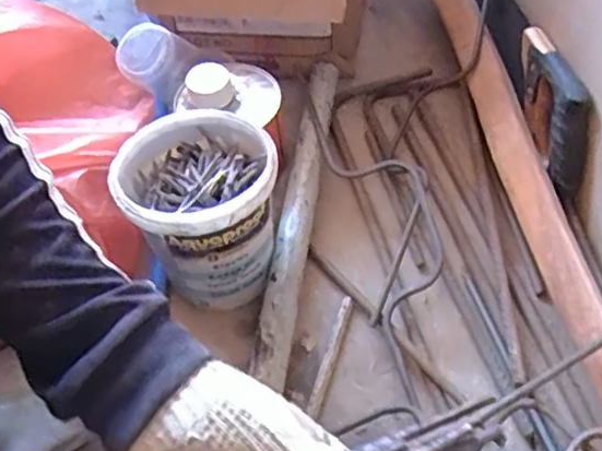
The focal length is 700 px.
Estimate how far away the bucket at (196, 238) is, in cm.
58.2
